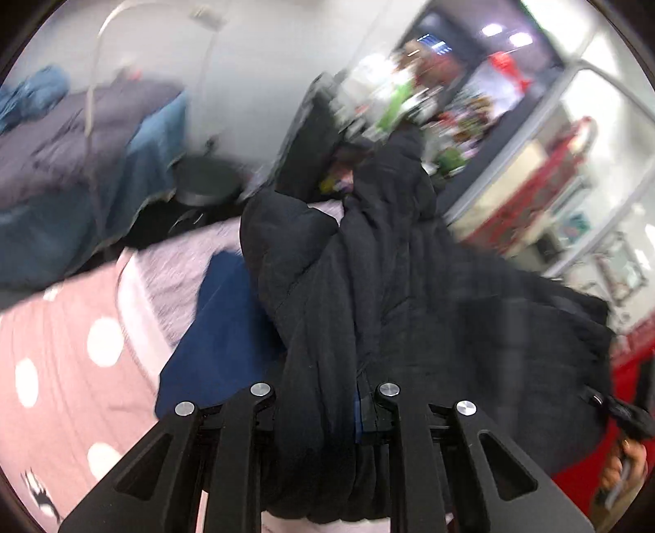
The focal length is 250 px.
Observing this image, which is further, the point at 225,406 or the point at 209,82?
the point at 209,82

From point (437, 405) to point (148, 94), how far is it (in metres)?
0.962

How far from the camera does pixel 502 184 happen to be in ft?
4.602

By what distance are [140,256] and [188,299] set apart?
0.119 meters

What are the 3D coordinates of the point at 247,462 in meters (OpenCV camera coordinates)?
(-0.019, 0.046, 0.045)

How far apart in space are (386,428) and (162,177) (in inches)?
33.15

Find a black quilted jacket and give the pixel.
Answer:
[393,295]

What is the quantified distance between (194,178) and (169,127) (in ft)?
0.841

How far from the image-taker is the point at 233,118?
3.123 feet

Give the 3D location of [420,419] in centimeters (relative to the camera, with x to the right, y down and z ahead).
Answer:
(2.7, 4.4, 6.0)

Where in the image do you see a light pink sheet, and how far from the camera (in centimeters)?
(171, 262), 34.0 centimeters

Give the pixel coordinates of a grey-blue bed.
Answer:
(81,164)

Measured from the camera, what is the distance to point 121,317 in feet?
0.864

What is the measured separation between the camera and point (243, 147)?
1094 mm

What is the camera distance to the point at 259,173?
1.211m

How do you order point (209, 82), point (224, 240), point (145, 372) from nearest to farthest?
point (145, 372) → point (224, 240) → point (209, 82)

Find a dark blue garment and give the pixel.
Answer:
[216, 328]

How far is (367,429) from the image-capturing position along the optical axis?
0.206 ft

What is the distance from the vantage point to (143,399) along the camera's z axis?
223 millimetres

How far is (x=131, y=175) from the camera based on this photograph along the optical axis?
0.501 meters

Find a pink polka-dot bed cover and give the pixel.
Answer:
(60,349)

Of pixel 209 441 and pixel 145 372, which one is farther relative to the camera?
pixel 145 372
